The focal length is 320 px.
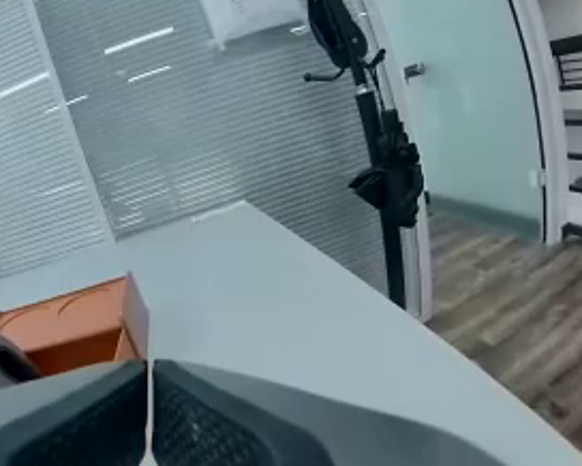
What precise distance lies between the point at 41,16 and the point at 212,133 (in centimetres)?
70.4

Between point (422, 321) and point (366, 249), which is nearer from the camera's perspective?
point (366, 249)

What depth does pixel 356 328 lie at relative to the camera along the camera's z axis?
0.377 meters

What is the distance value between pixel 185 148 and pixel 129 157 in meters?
0.182

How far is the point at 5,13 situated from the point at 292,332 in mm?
1217

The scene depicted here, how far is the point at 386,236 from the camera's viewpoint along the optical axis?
3.185 feet

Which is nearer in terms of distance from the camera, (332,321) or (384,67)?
(332,321)

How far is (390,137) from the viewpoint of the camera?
791 millimetres

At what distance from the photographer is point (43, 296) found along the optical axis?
606mm

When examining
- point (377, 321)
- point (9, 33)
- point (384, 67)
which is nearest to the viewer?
point (377, 321)

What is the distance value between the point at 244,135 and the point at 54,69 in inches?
25.85

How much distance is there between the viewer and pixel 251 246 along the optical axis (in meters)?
0.668

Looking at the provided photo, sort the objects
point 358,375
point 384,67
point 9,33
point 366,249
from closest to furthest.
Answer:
point 358,375 < point 9,33 < point 384,67 < point 366,249

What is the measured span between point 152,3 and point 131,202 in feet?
2.168

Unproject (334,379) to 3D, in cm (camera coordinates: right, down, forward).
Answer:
(4.6, 13.5, 31.1)

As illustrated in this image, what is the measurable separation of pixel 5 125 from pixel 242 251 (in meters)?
0.868

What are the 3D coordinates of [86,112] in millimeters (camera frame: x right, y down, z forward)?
(-607, -382, 817)

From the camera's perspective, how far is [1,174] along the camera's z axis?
2.426 ft

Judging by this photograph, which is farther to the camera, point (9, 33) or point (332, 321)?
point (9, 33)

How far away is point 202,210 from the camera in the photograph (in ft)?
3.384

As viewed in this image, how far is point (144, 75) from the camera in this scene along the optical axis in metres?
0.858

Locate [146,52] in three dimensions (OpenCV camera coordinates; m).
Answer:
(-0.407, -0.567, 0.841)

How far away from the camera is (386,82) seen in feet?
3.795
